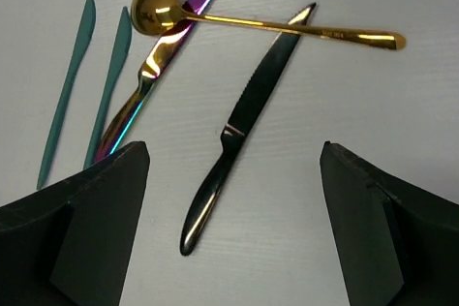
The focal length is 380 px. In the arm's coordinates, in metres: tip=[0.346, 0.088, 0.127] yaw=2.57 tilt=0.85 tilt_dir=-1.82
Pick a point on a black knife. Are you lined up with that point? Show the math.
Black knife: pixel (240, 128)
Spot straight below the gripper: (295, 115)
Error right in the picture: about -0.040 m
Error up in the picture: about -0.010 m
Picture right, in the arm's axes = (cos(yaw), sin(yaw)) = (cos(2.57), sin(2.57)) = (-0.841, 0.541)
Picture up, in the arm's axes = (-sin(yaw), cos(yaw)) = (-0.541, -0.841)
Move = error right * picture right + error up * picture up = -0.040 * (-0.841, 0.541) + (-0.010) * (-0.541, -0.841) = (0.039, -0.013) m
Target = tip + move = (0.346, 0.088) + (0.039, -0.013) = (0.385, 0.075) m
Distance to move = sqrt(0.039^2 + (-0.013)^2) = 0.041 m
Lined up (within 0.02 m)? 0.041 >= 0.02, so no
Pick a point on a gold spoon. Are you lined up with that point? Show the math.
Gold spoon: pixel (264, 24)
Spot straight below the gripper: (295, 115)
Error right in the picture: about -0.021 m
Error up in the picture: about 0.064 m
Picture right, in the arm's axes = (cos(yaw), sin(yaw)) = (cos(2.57), sin(2.57)) = (-0.841, 0.541)
Picture up, in the arm's axes = (-sin(yaw), cos(yaw)) = (-0.541, -0.841)
Move = error right * picture right + error up * picture up = -0.021 * (-0.841, 0.541) + 0.064 * (-0.541, -0.841) = (-0.017, -0.065) m
Target = tip + move = (0.346, 0.088) + (-0.017, -0.065) = (0.329, 0.023) m
Distance to move = sqrt((-0.017)^2 + (-0.065)^2) = 0.067 m
Lined up (within 0.02 m)? 0.067 >= 0.02, so no
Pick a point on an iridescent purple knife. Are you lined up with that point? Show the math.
Iridescent purple knife: pixel (163, 55)
Spot straight below the gripper: (295, 115)
Error right in the picture: about -0.103 m
Error up in the picture: about 0.044 m
Picture right, in the arm's axes = (cos(yaw), sin(yaw)) = (cos(2.57), sin(2.57)) = (-0.841, 0.541)
Picture up, in the arm's axes = (-sin(yaw), cos(yaw)) = (-0.541, -0.841)
Move = error right * picture right + error up * picture up = -0.103 * (-0.841, 0.541) + 0.044 * (-0.541, -0.841) = (0.063, -0.093) m
Target = tip + move = (0.346, 0.088) + (0.063, -0.093) = (0.409, -0.005) m
Distance to move = sqrt(0.063^2 + (-0.093)^2) = 0.112 m
Lined up (within 0.02 m)? 0.112 >= 0.02, so no
